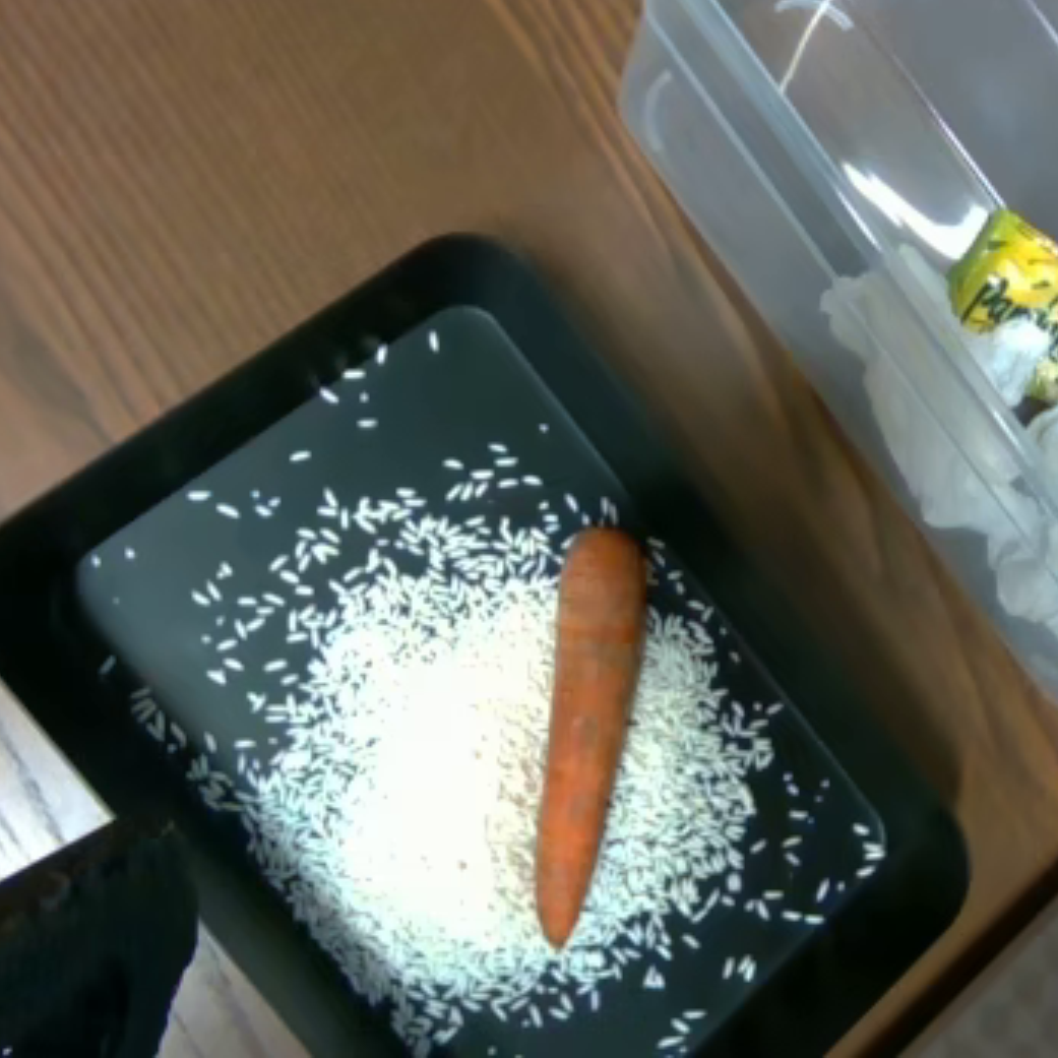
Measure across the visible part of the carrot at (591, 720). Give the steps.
Real size ≈ 12.8 cm
Edges: (572, 932), (609, 529)
Size in the image = √((609 - 572)² + (932 - 529)²) = 405 px
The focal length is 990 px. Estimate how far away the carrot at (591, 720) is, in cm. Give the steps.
Distance from the camera = focal length · real size / size in the image = 990 · 12.8 / 405 = 31.3 cm
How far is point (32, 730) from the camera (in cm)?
29.4
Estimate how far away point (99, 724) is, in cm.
29.3
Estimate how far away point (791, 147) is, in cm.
26.8
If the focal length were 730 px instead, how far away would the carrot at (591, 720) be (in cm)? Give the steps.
Distance from the camera = focal length · real size / size in the image = 730 · 12.8 / 405 = 23.1 cm
